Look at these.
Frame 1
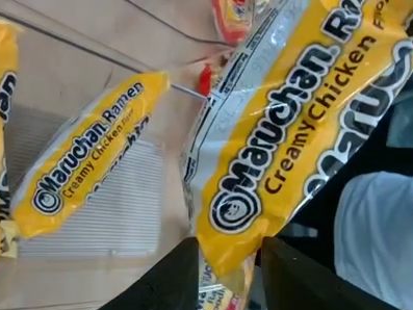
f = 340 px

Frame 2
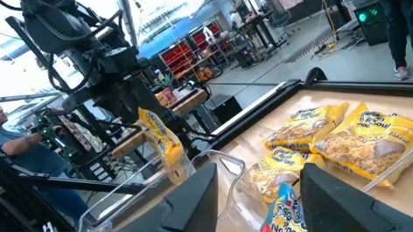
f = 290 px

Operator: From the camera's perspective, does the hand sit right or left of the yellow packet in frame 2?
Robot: left
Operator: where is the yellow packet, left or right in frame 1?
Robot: left
